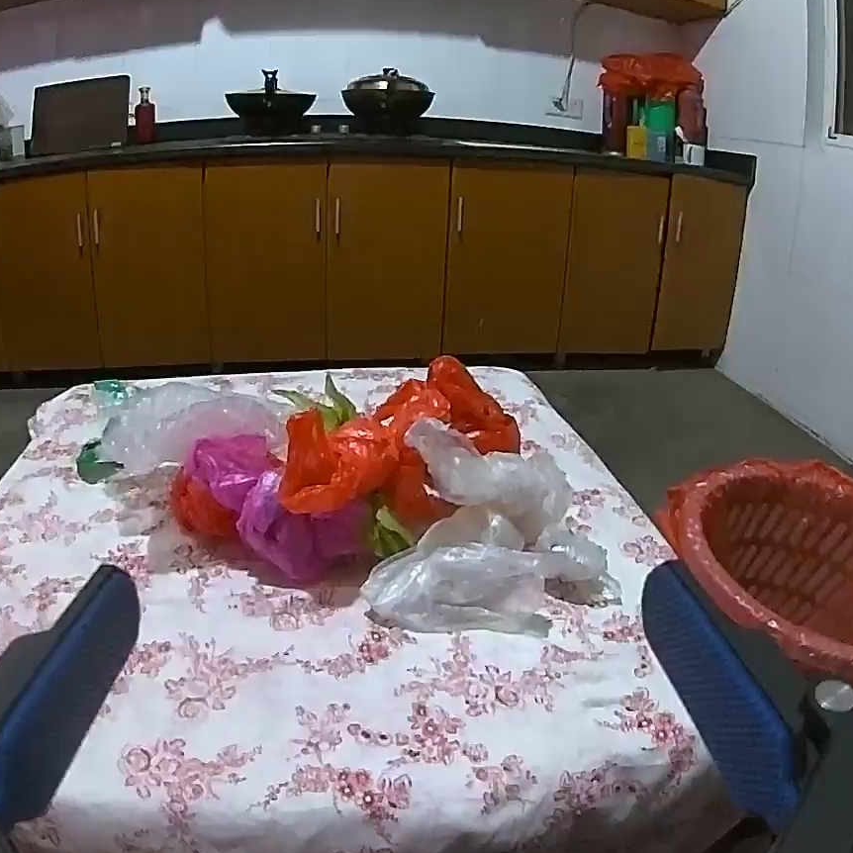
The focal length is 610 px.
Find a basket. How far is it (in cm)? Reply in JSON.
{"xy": [802, 553], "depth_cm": 51.9}
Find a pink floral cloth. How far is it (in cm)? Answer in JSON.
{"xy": [285, 759], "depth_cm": 25.9}
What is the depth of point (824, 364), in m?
1.63
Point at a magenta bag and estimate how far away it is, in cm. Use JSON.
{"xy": [307, 549], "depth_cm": 37.8}
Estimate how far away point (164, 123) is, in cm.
205.6
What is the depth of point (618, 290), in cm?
202.2
